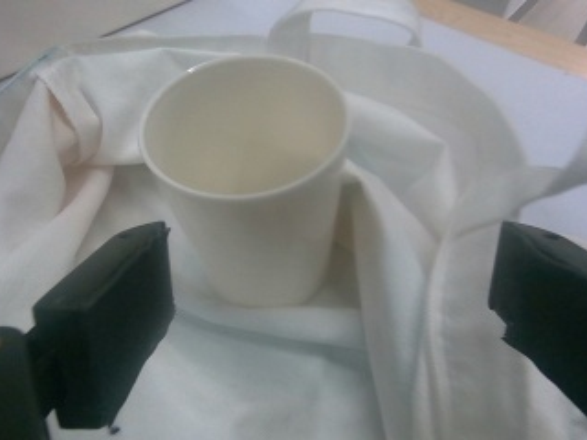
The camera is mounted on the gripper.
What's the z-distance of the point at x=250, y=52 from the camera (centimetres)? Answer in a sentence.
Measured from the camera, the point at x=250, y=52 is 22.5 centimetres away.
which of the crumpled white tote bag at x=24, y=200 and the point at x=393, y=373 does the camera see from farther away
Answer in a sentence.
Looking at the crumpled white tote bag at x=24, y=200 and the point at x=393, y=373, the one further back is the crumpled white tote bag at x=24, y=200.
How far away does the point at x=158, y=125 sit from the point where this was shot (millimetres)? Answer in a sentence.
Seen from the camera, the point at x=158, y=125 lies at a depth of 148 millimetres.
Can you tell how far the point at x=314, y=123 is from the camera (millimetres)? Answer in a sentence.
The distance between the lens and the point at x=314, y=123 is 164 millimetres.
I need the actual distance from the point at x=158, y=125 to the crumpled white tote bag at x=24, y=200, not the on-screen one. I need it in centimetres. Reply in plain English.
Straight-line distance, the point at x=158, y=125 to the crumpled white tote bag at x=24, y=200: 8.2 centimetres.
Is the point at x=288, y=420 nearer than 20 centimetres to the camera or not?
Yes
